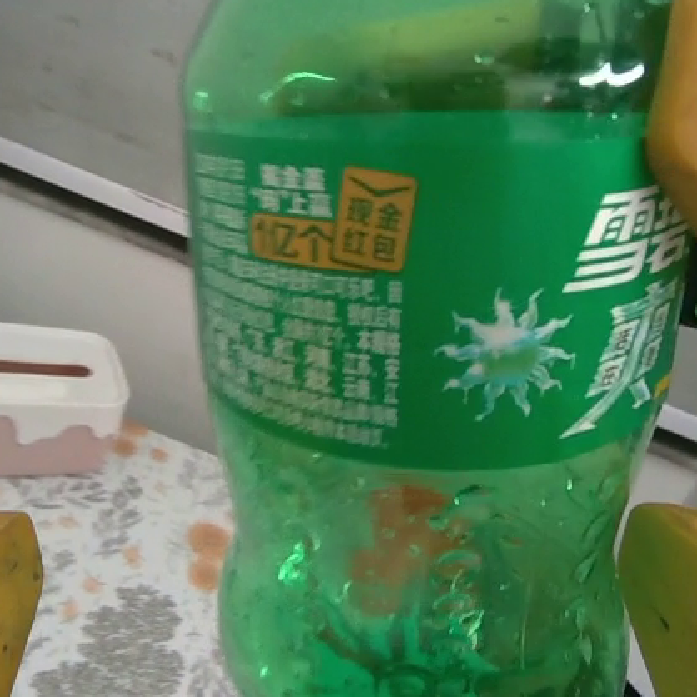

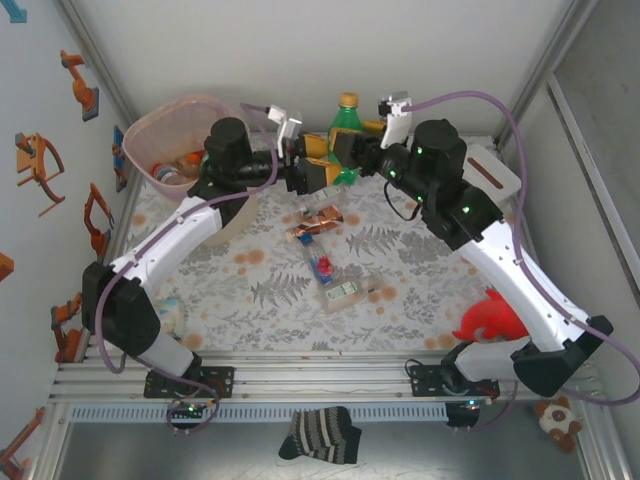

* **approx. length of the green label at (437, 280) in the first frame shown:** 52 mm
